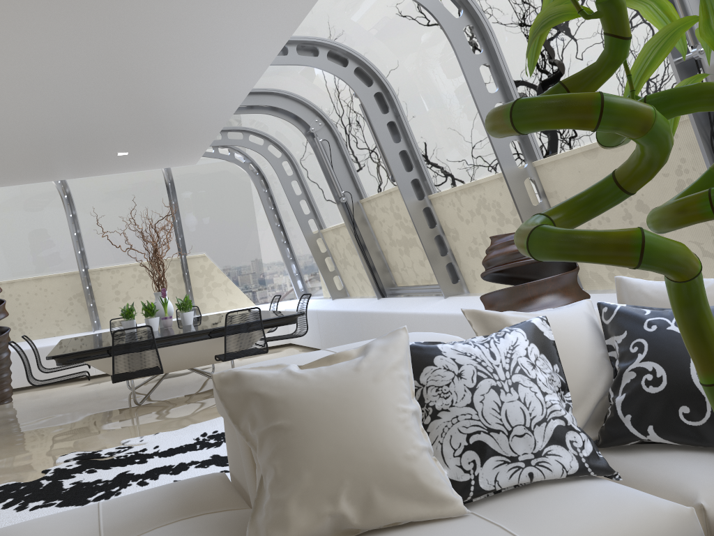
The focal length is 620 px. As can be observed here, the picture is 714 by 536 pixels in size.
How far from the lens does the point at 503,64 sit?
4.50 meters

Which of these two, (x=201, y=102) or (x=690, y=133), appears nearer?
(x=690, y=133)

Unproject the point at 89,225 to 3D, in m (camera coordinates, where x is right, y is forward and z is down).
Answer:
(-4.24, 9.80, -0.67)

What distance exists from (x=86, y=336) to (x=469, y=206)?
5.38 metres

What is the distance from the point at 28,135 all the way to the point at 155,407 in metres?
3.01

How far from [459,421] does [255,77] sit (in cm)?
432

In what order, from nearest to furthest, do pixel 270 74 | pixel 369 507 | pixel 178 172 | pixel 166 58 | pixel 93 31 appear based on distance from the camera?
1. pixel 369 507
2. pixel 93 31
3. pixel 166 58
4. pixel 270 74
5. pixel 178 172

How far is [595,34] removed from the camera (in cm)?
374

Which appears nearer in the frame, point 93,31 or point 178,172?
point 93,31

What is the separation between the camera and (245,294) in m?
10.6

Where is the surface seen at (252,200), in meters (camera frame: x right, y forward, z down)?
(-1.72, 10.20, -1.11)

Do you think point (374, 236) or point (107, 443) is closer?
point (107, 443)

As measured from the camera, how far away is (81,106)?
17.8 feet

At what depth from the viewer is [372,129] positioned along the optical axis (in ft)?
19.5

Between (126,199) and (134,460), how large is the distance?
246 inches

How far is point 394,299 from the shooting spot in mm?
7095

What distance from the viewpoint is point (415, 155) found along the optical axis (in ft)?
19.6

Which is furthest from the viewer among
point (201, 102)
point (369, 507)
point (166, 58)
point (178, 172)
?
point (178, 172)

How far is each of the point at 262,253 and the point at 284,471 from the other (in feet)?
29.6

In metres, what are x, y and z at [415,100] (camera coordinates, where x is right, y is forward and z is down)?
(0.53, 5.63, -1.52)

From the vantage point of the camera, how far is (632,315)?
6.77 feet

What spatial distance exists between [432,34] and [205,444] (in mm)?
3638

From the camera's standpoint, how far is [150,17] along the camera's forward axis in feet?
12.8
